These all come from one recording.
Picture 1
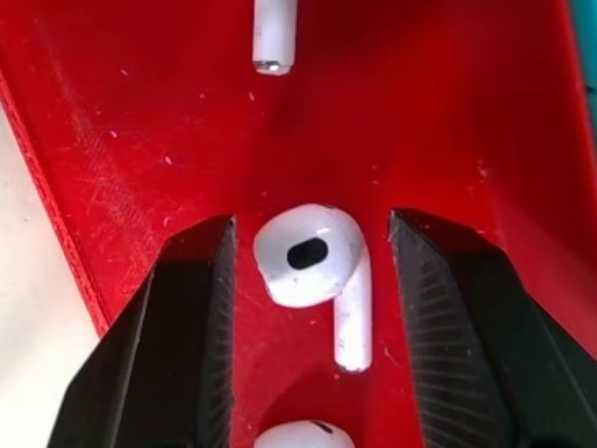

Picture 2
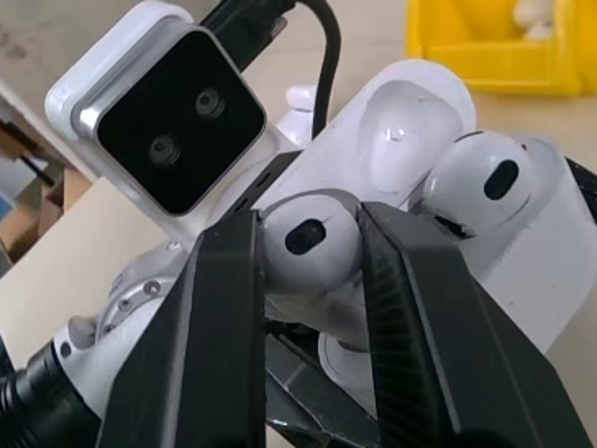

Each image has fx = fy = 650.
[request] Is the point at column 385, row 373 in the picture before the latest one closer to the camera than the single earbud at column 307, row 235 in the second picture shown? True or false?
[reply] False
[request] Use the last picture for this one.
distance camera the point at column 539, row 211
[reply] 11.3cm
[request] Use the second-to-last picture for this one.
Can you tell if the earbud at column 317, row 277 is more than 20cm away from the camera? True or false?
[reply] False
